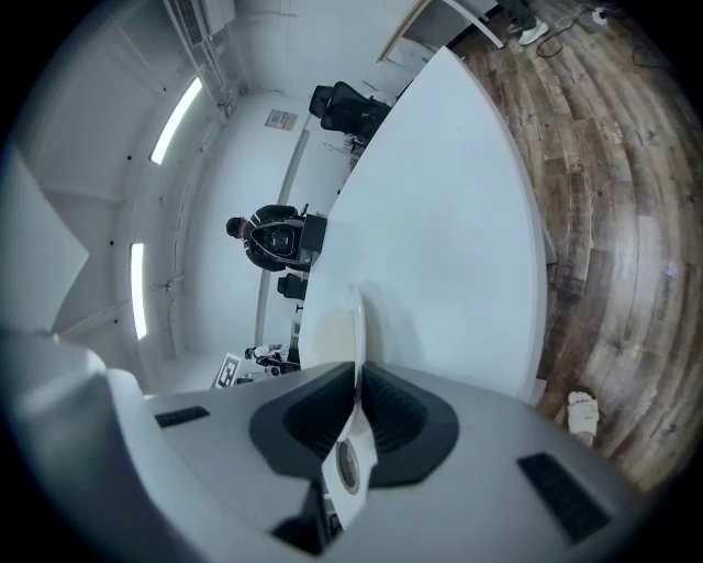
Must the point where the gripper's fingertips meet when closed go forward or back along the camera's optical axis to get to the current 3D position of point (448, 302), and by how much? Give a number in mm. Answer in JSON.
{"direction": "back", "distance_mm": 30}

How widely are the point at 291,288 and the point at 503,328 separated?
10.527 feet

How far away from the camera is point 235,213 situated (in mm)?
2394

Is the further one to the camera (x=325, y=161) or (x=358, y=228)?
(x=325, y=161)

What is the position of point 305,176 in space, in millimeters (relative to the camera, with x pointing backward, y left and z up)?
(-2723, 934, 1944)

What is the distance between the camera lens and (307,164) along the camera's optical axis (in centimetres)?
268.4

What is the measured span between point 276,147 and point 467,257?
3.674 m

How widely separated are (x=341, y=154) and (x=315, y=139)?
1.946ft

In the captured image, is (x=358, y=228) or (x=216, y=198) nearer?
(x=358, y=228)

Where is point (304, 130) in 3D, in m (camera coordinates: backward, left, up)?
(-2.514, 1.005, 2.954)

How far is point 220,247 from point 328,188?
226.8cm

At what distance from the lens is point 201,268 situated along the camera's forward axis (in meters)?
2.340

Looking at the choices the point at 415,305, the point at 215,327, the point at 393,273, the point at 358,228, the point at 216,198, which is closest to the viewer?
the point at 415,305

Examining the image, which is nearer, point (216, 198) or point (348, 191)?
point (348, 191)

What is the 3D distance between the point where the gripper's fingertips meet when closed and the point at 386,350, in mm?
31

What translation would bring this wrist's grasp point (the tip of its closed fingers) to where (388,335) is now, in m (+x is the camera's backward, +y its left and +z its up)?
(-0.012, -0.031, 0.012)

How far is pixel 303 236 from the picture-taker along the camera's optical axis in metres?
0.559

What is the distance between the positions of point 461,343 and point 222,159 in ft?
12.724

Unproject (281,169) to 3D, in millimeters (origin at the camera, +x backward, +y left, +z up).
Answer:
(-2505, 1333, 1991)

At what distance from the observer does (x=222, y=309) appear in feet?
8.494

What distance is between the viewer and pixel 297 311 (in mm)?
2963

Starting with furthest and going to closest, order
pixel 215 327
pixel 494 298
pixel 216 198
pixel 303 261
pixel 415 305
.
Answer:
pixel 215 327
pixel 216 198
pixel 303 261
pixel 415 305
pixel 494 298

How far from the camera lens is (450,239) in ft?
0.270

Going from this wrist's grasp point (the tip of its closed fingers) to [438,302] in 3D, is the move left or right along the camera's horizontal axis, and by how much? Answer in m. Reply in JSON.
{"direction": "right", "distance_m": 0.051}

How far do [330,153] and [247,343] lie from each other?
410.3cm

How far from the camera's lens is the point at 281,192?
8.627 ft

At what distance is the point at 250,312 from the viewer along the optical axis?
9.148ft
